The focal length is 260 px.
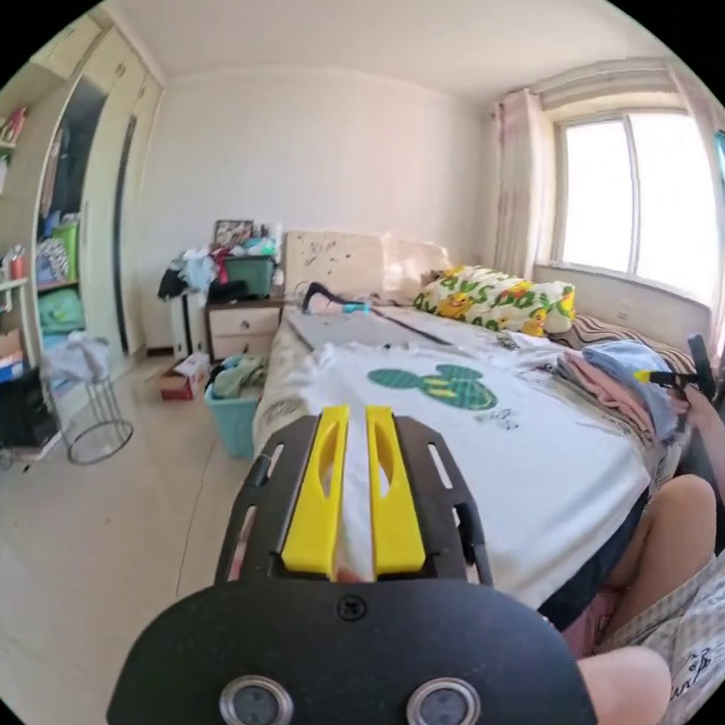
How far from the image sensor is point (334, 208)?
8.056 feet

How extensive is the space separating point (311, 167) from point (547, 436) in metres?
2.912

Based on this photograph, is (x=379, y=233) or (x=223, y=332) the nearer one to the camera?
(x=223, y=332)

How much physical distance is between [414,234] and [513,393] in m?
2.612

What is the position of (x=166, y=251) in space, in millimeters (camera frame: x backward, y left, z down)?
(-2122, 1943, -1190)

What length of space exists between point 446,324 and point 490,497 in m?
1.492

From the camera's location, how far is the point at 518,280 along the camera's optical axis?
182.8 centimetres

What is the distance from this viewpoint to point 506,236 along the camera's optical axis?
2.376 m

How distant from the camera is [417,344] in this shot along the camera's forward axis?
94.3 cm

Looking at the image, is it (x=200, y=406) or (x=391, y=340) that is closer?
(x=391, y=340)

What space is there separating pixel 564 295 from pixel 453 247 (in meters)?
1.643

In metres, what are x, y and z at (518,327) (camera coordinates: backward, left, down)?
(-1.518, -0.984, -0.246)

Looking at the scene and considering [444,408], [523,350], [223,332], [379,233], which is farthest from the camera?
[379,233]

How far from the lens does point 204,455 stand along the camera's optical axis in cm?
105.5

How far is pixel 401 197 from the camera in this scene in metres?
2.558

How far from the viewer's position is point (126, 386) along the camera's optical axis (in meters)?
1.672

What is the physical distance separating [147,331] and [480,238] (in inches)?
152.06

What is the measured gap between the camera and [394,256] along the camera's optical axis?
106.22 inches

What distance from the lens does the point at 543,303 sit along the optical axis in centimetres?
147.7

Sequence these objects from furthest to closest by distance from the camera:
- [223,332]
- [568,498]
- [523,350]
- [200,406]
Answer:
[223,332], [200,406], [523,350], [568,498]

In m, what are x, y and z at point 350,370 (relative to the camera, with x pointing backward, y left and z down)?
(-0.669, 0.031, 0.018)

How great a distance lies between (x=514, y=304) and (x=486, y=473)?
1.655 meters

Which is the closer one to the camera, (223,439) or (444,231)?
(223,439)
